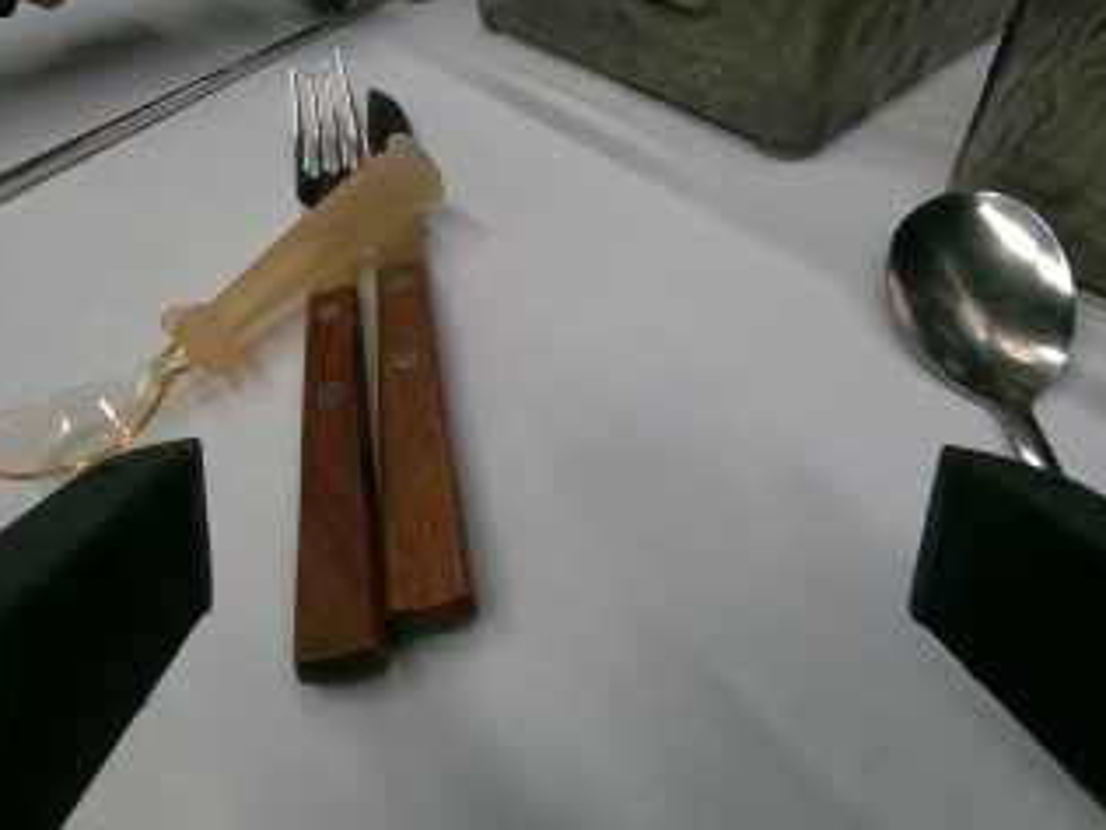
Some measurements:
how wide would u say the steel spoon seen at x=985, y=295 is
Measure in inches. Roughly 1.7 in.
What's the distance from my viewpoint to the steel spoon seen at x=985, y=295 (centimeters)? 15.8 cm from the camera.
